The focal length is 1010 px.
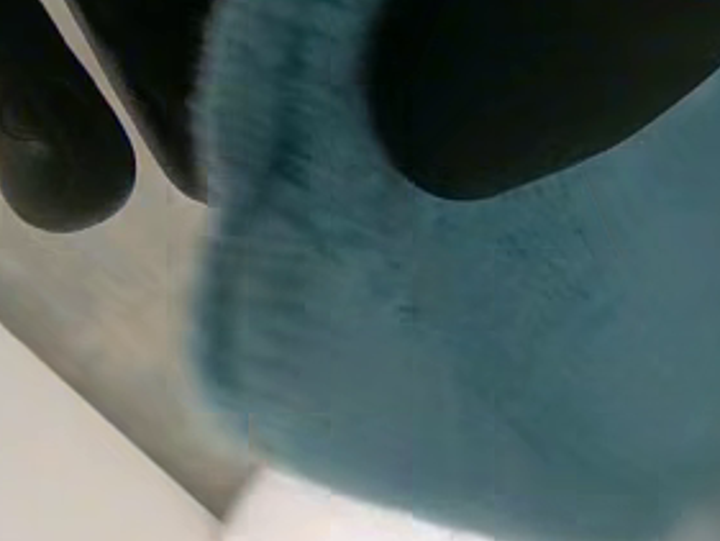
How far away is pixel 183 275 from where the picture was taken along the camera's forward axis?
2.193 ft

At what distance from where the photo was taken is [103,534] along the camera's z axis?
22.32 inches

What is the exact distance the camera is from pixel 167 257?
0.67m

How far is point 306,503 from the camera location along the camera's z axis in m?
0.60

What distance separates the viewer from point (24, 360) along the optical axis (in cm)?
64.1

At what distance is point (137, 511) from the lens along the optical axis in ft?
2.02

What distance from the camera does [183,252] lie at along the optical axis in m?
0.67

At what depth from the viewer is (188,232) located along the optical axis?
663mm

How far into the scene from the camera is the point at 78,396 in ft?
2.19
